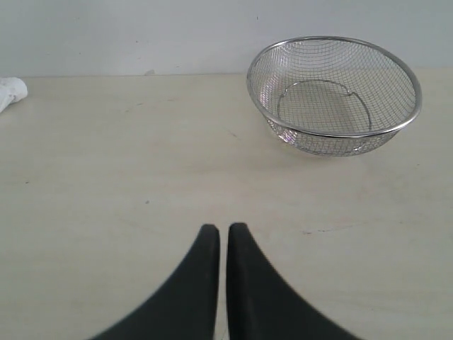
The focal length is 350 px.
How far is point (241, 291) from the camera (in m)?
0.077
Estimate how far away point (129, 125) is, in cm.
53.7
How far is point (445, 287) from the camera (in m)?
0.287
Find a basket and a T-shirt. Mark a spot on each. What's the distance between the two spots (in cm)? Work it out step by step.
Basket: at (333, 92), depth ≈ 56.8 cm
T-shirt: at (10, 91), depth ≈ 59.7 cm
Difference in the image plane ≈ 53.8 cm
Depth difference = 59.7 - 56.8 = 2.9 cm
Distance = √(difference in the image plane² + depth difference²) = √(53.8² + 2.9²) = 53.9 cm
